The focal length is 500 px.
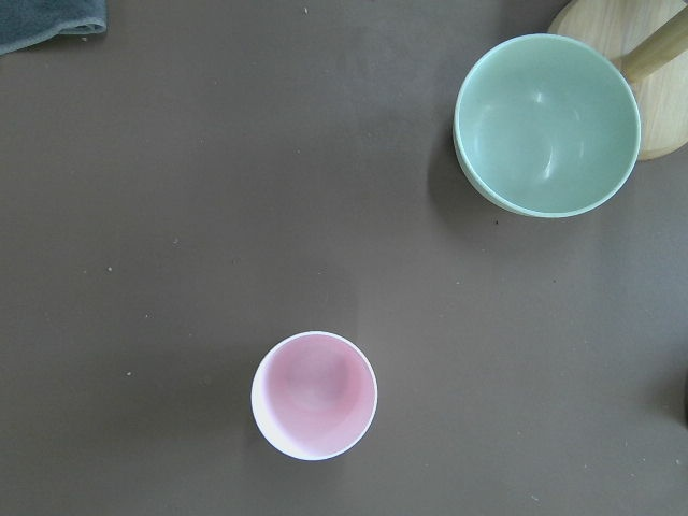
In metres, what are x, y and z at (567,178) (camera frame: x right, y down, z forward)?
(0.171, -0.060, 0.383)

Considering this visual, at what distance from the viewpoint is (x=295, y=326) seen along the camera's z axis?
1.266 feet

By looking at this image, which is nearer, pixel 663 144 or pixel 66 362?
pixel 66 362

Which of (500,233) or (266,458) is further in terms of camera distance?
(500,233)

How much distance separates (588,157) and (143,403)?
38.6 centimetres

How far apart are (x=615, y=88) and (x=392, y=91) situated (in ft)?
0.540

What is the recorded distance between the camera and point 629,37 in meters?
0.408

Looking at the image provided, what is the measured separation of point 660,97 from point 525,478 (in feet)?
1.068

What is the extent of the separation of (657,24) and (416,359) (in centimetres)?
34.2

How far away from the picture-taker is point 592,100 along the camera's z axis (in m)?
0.373

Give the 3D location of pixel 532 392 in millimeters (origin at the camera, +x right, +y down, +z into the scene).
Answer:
(146, 107, 389)

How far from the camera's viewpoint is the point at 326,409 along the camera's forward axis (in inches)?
14.82

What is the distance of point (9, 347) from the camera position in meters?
0.375

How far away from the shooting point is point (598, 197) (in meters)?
0.351

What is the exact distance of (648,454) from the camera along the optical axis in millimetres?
388

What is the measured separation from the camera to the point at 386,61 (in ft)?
1.343

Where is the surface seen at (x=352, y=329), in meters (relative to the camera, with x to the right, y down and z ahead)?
(0.005, 0.057, 0.388)

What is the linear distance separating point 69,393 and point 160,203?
0.159m

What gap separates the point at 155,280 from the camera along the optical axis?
385 millimetres

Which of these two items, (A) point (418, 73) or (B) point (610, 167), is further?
(A) point (418, 73)

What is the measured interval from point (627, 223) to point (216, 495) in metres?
0.388
